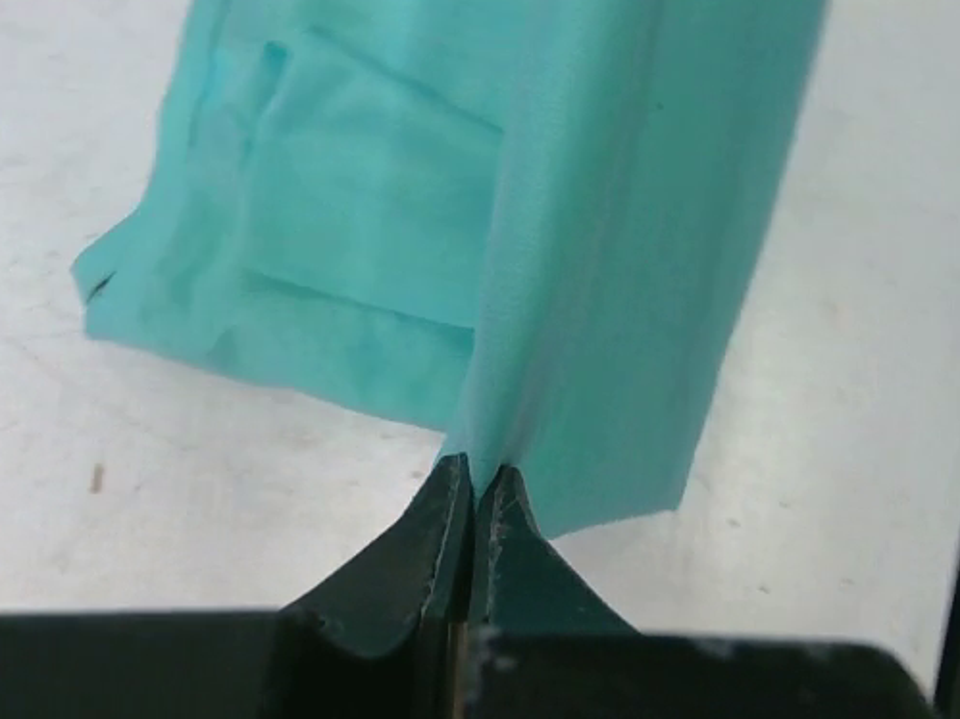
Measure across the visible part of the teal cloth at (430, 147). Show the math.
True size ≈ 23.2 cm
Edge pixels: (177, 66), (756, 251)
Apparent size = √((756 − 177)² + (251 − 66)²) = 608 px
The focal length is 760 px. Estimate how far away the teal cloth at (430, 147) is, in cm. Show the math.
Distance = focal length × true size ÷ apparent size = 760 × 23.2 ÷ 608 = 29.0 cm
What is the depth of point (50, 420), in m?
0.299
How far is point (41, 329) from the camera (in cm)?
29.6
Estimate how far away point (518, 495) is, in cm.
12.3
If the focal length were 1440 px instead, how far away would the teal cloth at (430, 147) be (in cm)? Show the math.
Distance = focal length × true size ÷ apparent size = 1440 × 23.2 ÷ 608 = 54.9 cm
